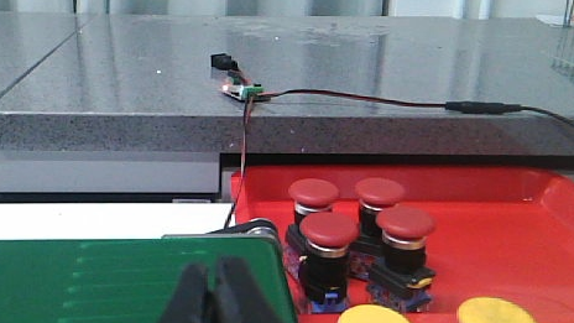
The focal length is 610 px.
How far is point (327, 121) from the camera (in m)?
0.568
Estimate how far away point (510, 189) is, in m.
0.603
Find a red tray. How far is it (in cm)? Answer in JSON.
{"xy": [521, 235], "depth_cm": 54.7}
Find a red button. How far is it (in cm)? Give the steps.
Position in the image: (328, 229)
Edges: (301, 230), (358, 230)
Size in the image = 358 - 301 = 57 px
True size: about 3.7 cm
Depth = focal length * true size / size in the image = 610 * 3.7 / 57 = 39.6 cm
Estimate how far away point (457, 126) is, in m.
0.572
